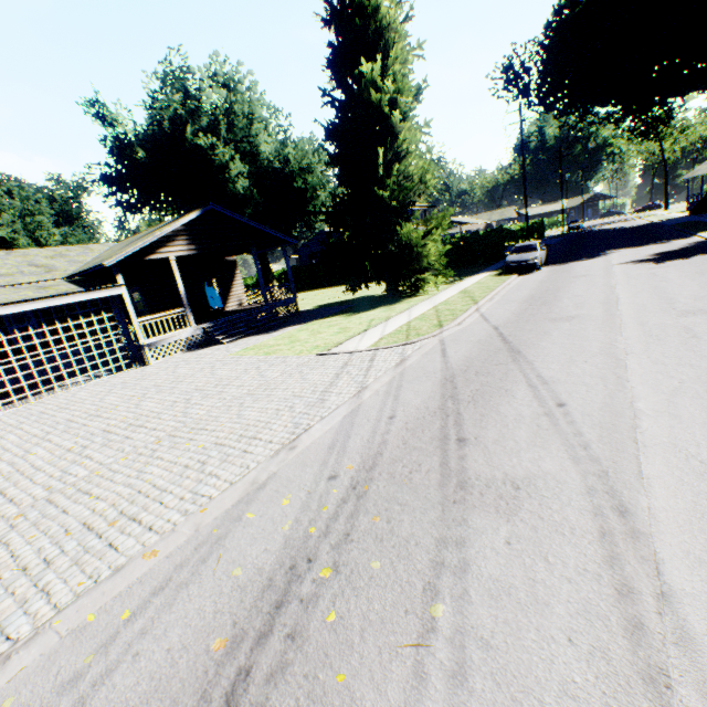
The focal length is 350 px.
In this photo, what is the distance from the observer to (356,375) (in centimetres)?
880

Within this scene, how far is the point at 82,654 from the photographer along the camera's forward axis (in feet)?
10.0

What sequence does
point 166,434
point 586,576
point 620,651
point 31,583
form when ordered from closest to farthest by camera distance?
point 620,651 < point 586,576 < point 31,583 < point 166,434

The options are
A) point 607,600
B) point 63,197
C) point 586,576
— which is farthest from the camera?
point 63,197

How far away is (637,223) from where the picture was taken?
4488 cm

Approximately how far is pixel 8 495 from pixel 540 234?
61.5 metres

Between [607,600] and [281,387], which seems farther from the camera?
[281,387]

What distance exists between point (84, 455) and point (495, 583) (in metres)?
8.05

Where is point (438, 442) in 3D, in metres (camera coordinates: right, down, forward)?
(1.24, 1.31, 5.20)

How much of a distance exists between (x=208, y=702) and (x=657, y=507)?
417cm

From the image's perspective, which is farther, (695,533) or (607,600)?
(695,533)

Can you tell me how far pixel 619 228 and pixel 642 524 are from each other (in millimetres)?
52656

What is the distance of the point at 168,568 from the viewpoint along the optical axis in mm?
3822

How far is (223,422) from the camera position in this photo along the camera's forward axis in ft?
24.5

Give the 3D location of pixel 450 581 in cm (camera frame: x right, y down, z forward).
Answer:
(84, 198, 306)

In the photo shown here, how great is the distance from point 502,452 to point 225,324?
16.6m

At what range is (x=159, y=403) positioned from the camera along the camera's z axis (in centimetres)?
983

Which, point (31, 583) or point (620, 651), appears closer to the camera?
point (620, 651)

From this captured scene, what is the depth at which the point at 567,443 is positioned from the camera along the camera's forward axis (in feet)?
15.1

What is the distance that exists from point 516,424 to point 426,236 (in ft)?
59.7

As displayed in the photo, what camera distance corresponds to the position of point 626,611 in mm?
2578

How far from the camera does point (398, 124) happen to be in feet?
59.5

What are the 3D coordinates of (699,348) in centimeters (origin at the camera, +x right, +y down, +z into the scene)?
(643, -9, 656)
